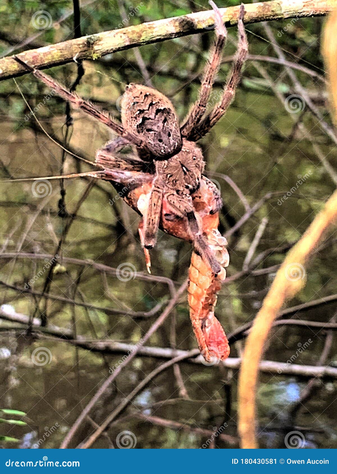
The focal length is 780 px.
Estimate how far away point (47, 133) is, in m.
0.11
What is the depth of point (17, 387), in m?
0.11
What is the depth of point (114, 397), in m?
0.11
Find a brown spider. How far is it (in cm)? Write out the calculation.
Pixel: (172, 177)
Opposite edges: (209, 359), (212, 4)
Span in the image = sqrt((212 - 209)**2 + (359 - 4)**2) = 355 px
Real span ~ 4.4 cm
Depth = focal length * real span / span in the image = 780 * 4.4 / 355 = 9.7 cm
